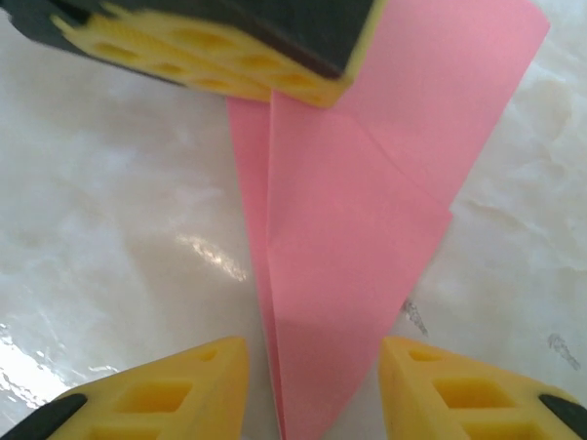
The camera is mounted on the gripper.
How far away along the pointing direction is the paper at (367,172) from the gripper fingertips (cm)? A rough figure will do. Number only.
5
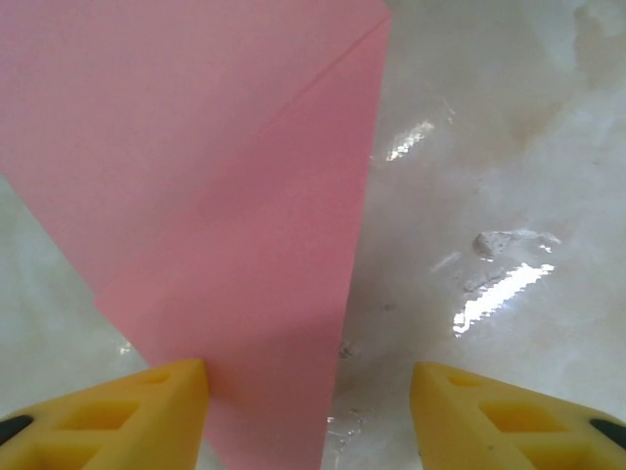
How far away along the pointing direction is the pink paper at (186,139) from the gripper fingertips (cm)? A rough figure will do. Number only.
3
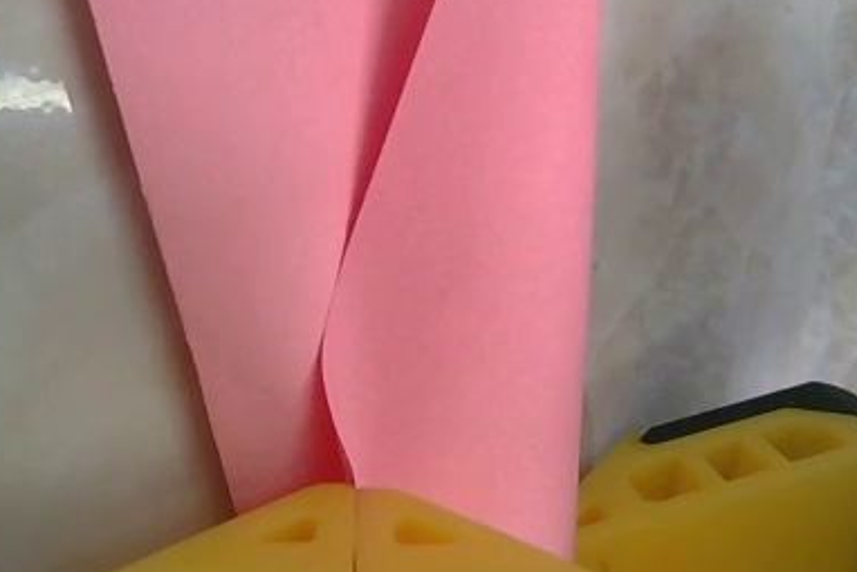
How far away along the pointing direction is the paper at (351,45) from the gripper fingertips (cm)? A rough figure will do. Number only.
2
